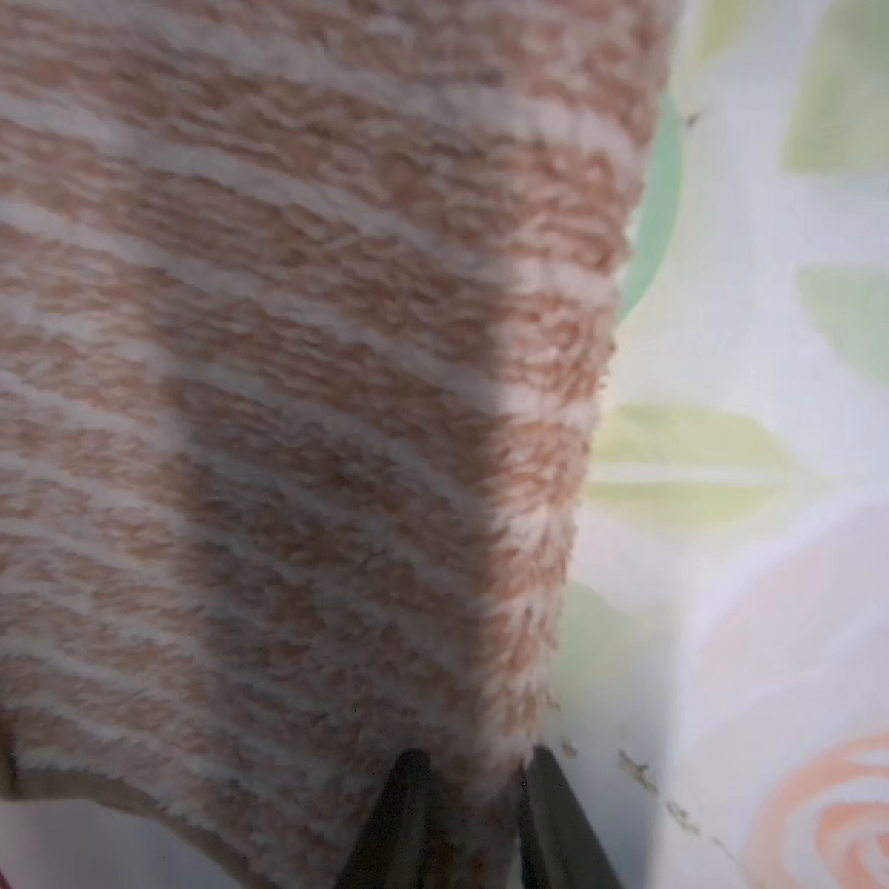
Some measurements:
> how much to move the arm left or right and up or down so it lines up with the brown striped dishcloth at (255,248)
1.2 inches left and 3.2 inches up, then it's aligned.
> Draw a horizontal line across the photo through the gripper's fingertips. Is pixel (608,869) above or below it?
In the photo, pixel (608,869) is below the gripper's fingertips.
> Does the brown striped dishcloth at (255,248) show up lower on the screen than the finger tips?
No.
